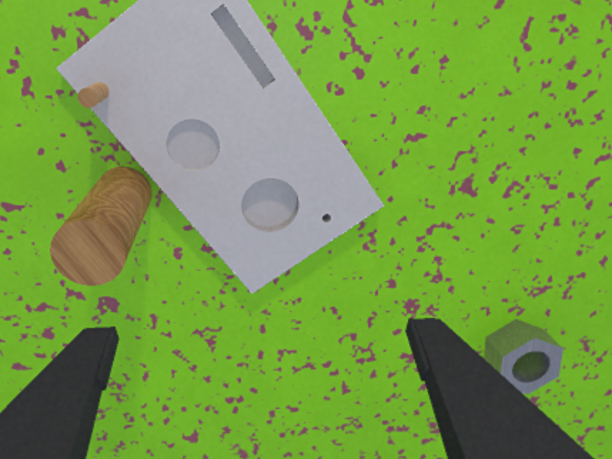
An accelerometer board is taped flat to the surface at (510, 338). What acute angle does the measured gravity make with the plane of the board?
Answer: 0°
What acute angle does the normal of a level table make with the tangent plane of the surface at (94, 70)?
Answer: 90°
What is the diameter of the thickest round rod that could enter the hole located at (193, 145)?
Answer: 27 millimetres
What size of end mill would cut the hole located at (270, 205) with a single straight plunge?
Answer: 31 millimetres
